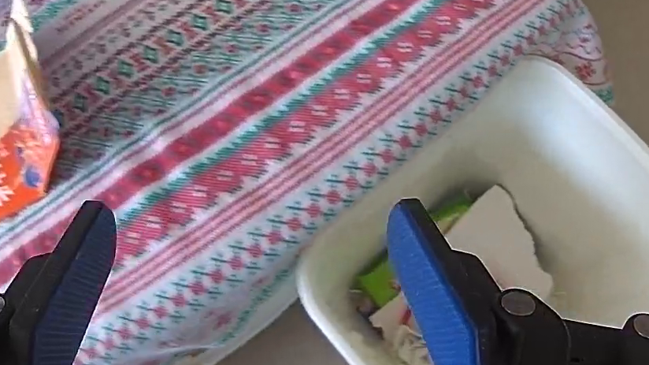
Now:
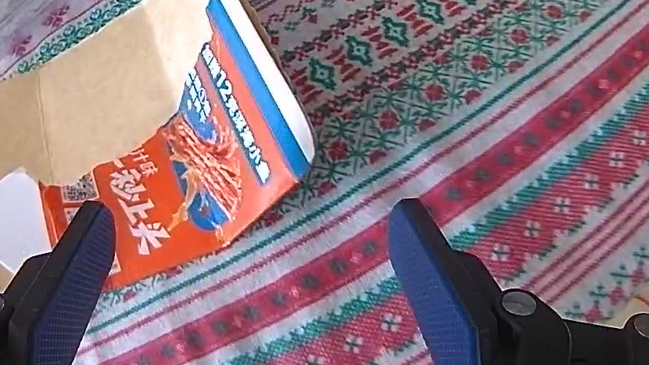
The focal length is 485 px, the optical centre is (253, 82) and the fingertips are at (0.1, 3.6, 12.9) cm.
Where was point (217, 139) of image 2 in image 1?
[37, 131]
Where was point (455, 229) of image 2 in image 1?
[174, 177]
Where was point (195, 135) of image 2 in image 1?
[28, 129]
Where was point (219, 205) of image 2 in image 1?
[39, 171]
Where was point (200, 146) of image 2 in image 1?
[30, 135]
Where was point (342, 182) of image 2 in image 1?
[107, 151]
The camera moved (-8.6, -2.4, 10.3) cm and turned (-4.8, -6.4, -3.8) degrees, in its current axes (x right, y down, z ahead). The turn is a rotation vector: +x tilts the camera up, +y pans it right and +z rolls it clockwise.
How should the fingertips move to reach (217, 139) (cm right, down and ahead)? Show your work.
In image 1: (37, 131)
Lens distortion: too large to triangulate
Depth by eye ≈ 16.9 cm
Right of the camera = (x - centre x) · depth / focal length = (217 - 253) · 16.9 / 485 = -1.3 cm
Down from the camera = (y - centre y) · depth / focal length = (139 - 82) · 16.9 / 485 = 2.0 cm
Offset = (right, down, depth) - fingertips = (-1.3, 2.0, 16.9) - (0.1, 3.6, 12.9) = (-1.4, -1.6, 4.0) cm
Would the fingertips close on that exact spot? no
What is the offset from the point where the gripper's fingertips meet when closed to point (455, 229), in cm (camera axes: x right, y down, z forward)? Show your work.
In image 1: (174, 177)
Lens distortion: too large to triangulate
Depth by eye ≈ 15.1 cm
Right of the camera ≈ 6.9 cm
Down from the camera ≈ 5.1 cm
Offset = (right, down, depth) - fingertips = (6.9, 5.1, 15.1) - (0.1, 3.6, 12.9) = (6.8, 1.5, 2.2) cm
Would the fingertips close on that exact spot? no
